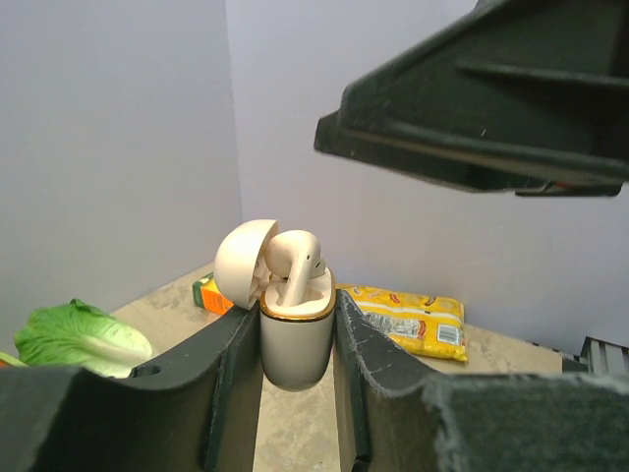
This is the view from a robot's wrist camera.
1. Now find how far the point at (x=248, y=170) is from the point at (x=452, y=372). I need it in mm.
about 596 millimeters
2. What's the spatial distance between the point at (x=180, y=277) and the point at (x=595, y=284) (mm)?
about 752 millimeters
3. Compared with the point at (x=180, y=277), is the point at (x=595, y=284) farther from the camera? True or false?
false
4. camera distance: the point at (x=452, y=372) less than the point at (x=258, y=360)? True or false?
false
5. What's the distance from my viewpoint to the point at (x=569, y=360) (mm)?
about 594 millimeters
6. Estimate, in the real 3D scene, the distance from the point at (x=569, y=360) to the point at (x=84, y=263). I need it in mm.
about 796 millimeters
